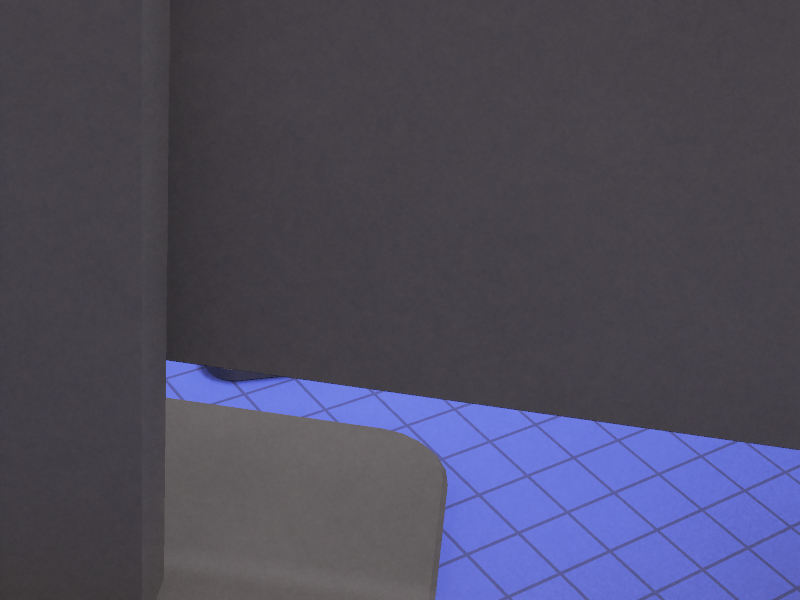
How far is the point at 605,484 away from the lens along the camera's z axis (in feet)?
1.587

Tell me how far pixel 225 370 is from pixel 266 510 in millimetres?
85

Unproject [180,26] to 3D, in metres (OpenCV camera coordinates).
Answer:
(-0.052, -0.064, 0.317)

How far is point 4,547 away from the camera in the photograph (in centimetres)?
37.4

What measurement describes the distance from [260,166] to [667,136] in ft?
0.325

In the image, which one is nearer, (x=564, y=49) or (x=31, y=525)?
(x=564, y=49)

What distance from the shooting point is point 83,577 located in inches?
14.85

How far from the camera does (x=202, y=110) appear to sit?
327 millimetres

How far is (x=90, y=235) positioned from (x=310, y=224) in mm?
55

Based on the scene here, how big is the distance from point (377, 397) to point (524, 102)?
0.217 meters

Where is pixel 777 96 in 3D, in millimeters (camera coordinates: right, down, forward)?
(87, -47, 311)

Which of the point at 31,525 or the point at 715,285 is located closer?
the point at 715,285

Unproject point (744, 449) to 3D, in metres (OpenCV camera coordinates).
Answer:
(0.130, 0.056, 0.510)

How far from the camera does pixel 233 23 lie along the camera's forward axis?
31.5 centimetres

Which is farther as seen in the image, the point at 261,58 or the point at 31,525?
the point at 31,525

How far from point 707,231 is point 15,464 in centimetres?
18.9

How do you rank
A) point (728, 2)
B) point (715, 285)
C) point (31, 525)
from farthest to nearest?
point (31, 525) > point (715, 285) > point (728, 2)

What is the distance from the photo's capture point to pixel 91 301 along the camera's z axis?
1.076 feet

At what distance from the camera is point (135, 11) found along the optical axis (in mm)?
288

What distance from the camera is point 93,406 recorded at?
1.132 feet

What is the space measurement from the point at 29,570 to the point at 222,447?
99 millimetres

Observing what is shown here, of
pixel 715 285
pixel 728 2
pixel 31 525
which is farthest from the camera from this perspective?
pixel 31 525

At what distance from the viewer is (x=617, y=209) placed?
330mm
